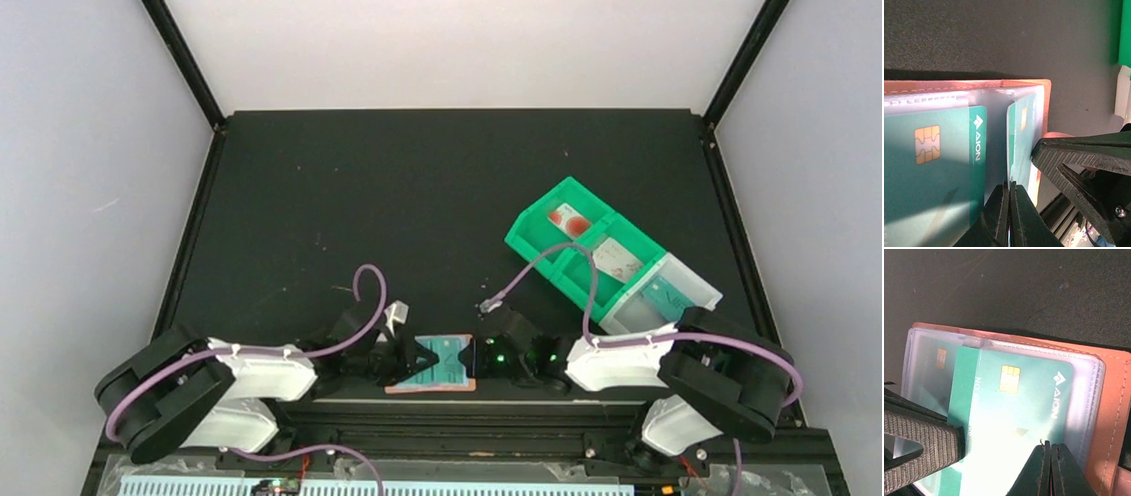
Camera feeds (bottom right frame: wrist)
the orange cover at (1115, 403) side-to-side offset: right: 2.2 centimeters
